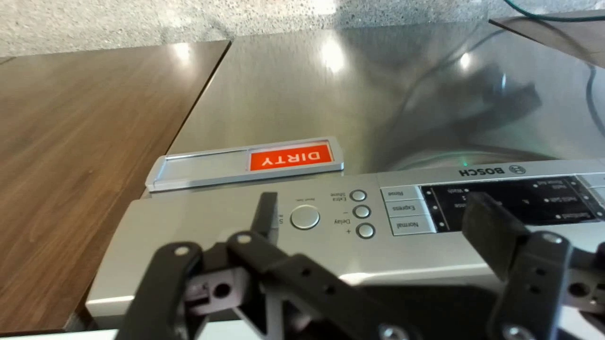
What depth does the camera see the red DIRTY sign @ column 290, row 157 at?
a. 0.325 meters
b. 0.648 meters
a
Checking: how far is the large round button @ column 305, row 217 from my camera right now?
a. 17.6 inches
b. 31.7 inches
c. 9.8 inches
c
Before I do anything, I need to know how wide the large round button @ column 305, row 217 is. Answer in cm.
2.1 centimeters
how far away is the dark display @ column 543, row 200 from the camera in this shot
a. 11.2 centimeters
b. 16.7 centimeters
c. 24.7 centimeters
c
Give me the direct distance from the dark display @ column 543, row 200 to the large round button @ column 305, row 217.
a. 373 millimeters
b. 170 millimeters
b
